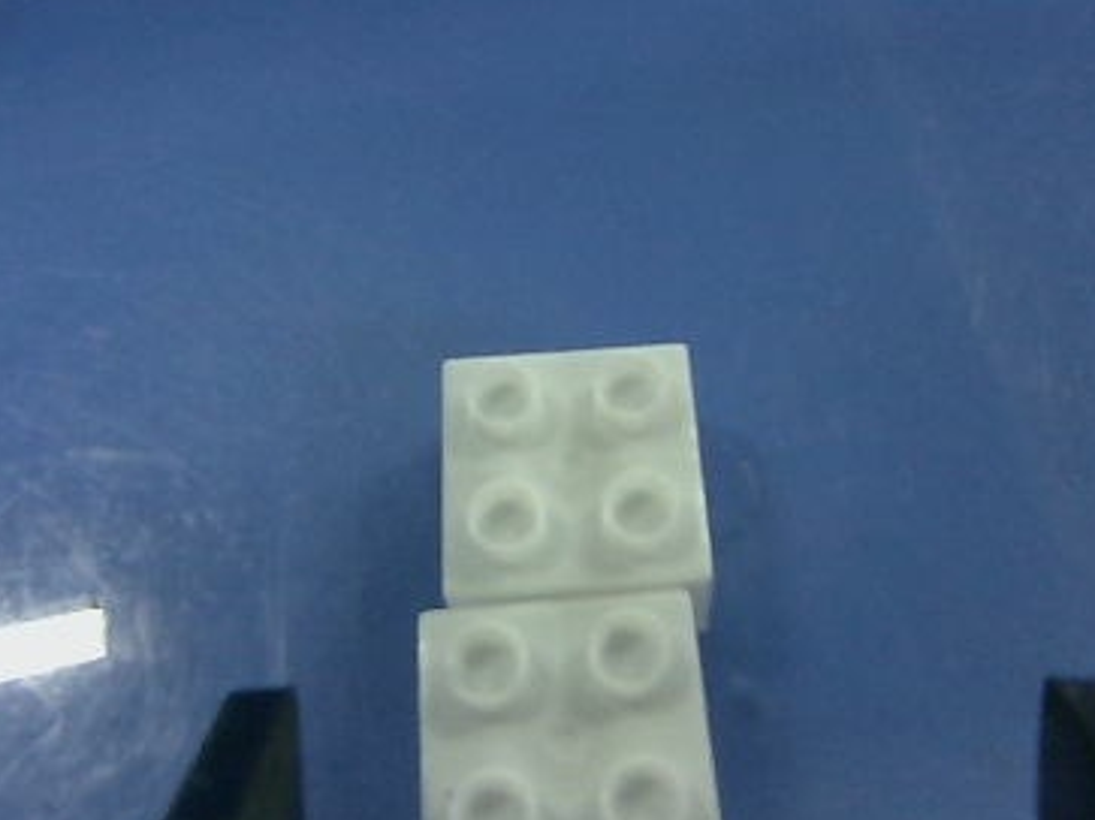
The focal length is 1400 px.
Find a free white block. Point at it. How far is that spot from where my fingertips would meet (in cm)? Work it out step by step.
Where the fingertips would meet: at (664, 734), depth ≈ 16.0 cm
Free white block: at (571, 809), depth ≈ 15.3 cm
Ahead = object depth − fingertip depth = 15.3 − 16.0 = -0.7 cm
Right of the fingertips ≈ -1.1 cm
Down from the fingertips ≈ 0.6 cm
Straight-line distance = √(ahead² + right² + down²) = √((-0.7)² + (-1.1)² + 0.6²) = 1.4 cm
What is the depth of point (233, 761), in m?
0.13
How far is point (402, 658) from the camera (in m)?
0.18
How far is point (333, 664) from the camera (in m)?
0.18
